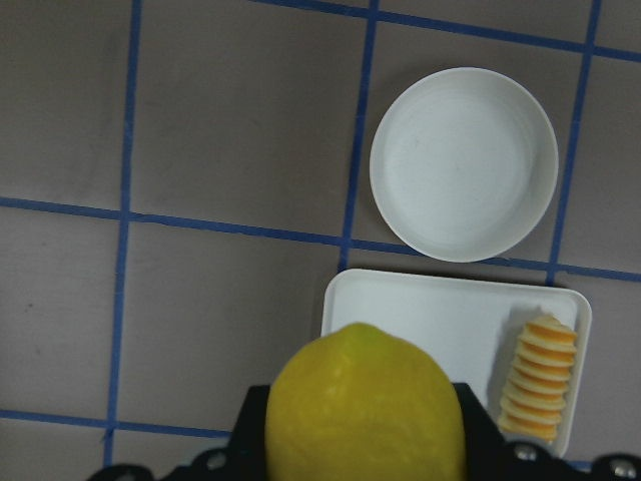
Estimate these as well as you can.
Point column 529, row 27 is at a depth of 49 cm.
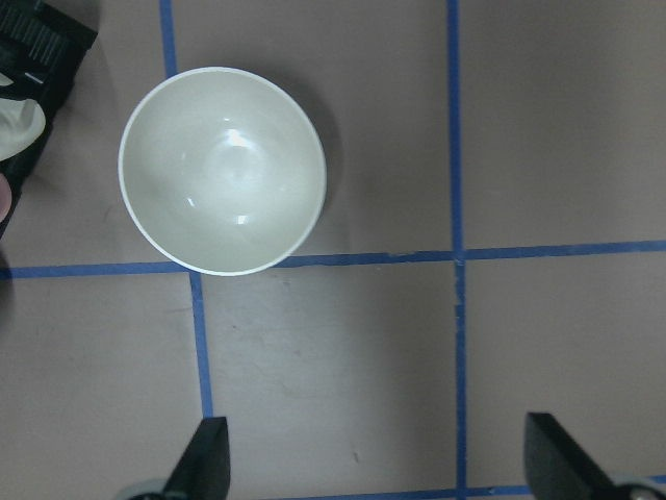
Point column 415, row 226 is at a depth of 43 cm.
